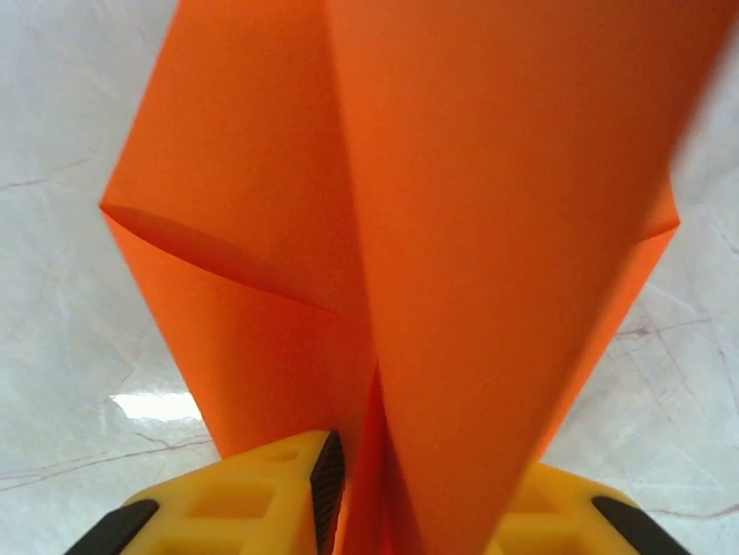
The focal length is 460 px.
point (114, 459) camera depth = 0.09 metres
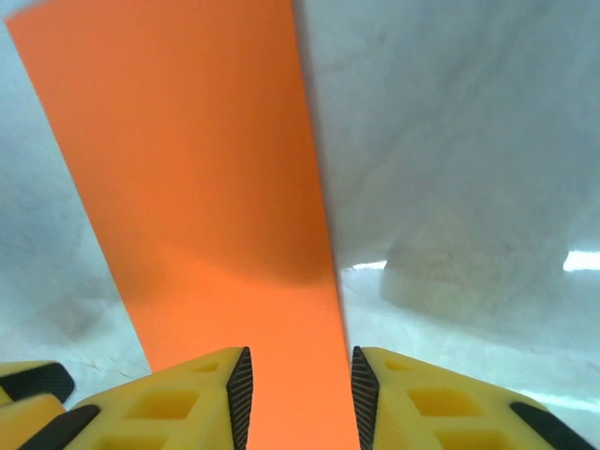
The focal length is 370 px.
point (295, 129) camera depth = 0.09 metres
